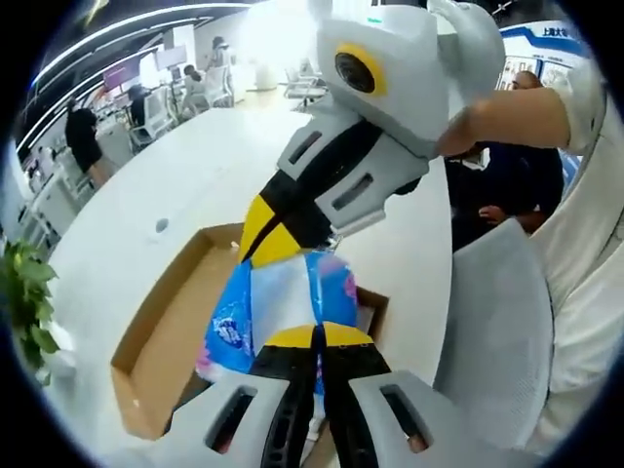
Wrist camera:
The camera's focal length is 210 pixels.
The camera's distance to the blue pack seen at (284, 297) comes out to 4.9 inches.
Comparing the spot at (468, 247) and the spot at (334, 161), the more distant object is the spot at (468, 247).
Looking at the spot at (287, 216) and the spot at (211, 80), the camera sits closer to the spot at (287, 216).
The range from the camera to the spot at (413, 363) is 9.1 inches.
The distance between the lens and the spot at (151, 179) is 18.8 inches.
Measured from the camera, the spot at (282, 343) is 3.1 inches away.
